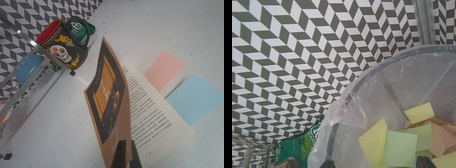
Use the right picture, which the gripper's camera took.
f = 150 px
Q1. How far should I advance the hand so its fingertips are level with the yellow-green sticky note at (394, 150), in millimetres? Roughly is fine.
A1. 92

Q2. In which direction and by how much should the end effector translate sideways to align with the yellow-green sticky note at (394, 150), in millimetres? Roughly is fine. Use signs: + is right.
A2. +53

